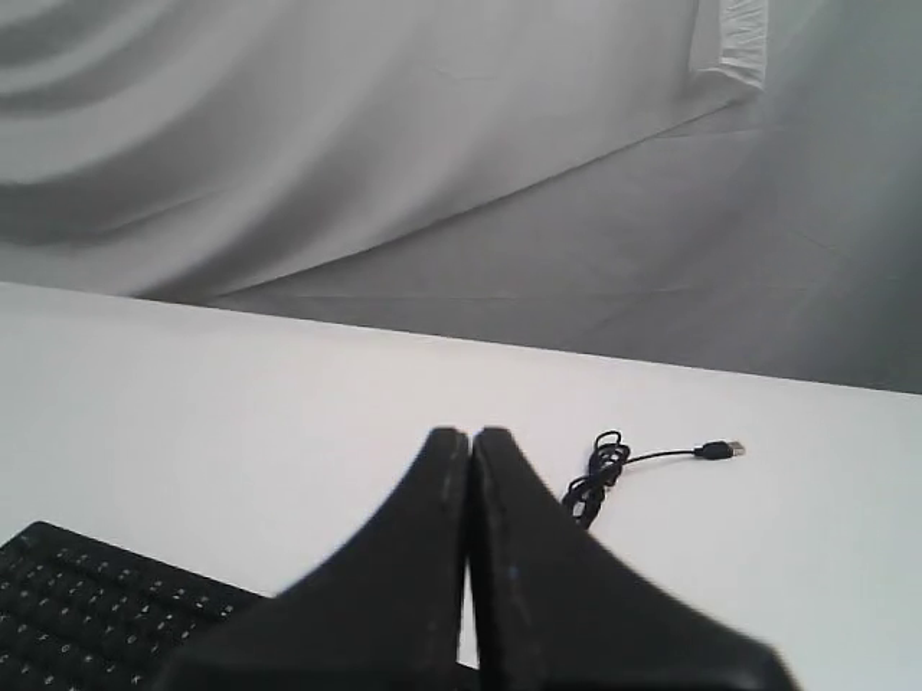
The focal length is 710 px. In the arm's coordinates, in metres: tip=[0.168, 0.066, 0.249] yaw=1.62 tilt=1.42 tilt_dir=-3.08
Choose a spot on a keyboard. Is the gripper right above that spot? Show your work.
Keyboard: at (88, 611)
Where the gripper would land: below the picture
Gap right in the picture: about -0.236 m
Gap up in the picture: about 0.202 m
Picture right, in the arm's axes = (cos(yaw), sin(yaw)) = (cos(1.62), sin(1.62)) = (-0.049, 0.999)
Picture up, in the arm's axes = (-sin(yaw), cos(yaw)) = (-0.999, -0.049)
Move = gap right * picture right + gap up * picture up = -0.236 * (-0.049, 0.999) + 0.202 * (-0.999, -0.049) = (-0.190, -0.246) m
Target = tip + move = (0.168, 0.066) + (-0.190, -0.246) = (-0.022, -0.180) m
Distance to move = sqrt((-0.190)^2 + (-0.246)^2) = 0.311 m
Lined up (within 0.02 m)? 0.311 >= 0.02, so no
